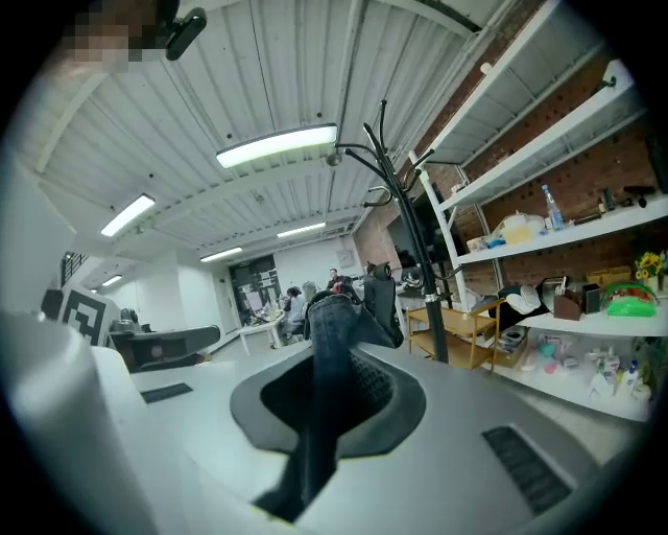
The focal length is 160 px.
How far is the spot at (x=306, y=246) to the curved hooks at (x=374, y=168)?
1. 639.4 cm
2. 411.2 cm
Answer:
2
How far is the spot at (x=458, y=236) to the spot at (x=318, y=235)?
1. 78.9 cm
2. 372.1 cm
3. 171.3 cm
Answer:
2
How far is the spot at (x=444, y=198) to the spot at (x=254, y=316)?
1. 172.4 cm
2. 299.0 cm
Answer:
2
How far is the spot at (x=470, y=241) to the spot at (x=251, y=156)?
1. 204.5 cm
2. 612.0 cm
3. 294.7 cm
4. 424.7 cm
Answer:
1
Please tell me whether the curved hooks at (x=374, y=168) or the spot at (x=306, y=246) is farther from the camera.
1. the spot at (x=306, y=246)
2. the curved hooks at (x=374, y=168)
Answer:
1
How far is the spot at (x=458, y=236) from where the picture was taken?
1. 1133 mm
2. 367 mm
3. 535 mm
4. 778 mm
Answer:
1
